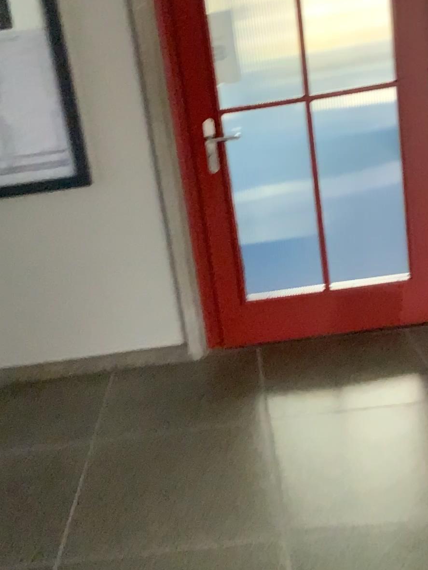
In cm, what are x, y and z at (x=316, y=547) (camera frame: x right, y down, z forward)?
(29, 74, 221)

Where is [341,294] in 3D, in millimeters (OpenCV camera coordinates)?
(582, 43, 3537)

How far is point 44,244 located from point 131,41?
968 millimetres

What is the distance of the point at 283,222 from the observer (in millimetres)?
3427

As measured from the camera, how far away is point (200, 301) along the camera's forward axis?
3.54 metres

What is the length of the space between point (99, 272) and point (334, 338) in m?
1.12

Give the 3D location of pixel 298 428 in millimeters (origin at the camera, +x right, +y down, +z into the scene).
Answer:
(307, 524, 2855)

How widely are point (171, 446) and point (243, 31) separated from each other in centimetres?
172

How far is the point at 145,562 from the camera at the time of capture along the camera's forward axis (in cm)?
225

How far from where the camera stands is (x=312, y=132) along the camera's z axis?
10.9 feet

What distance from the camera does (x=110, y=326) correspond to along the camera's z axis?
354 cm

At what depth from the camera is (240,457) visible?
272 centimetres

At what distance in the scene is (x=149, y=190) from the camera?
11.0 ft

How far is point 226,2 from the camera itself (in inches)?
124

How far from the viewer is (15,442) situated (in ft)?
9.95

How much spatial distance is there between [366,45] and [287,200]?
736 mm
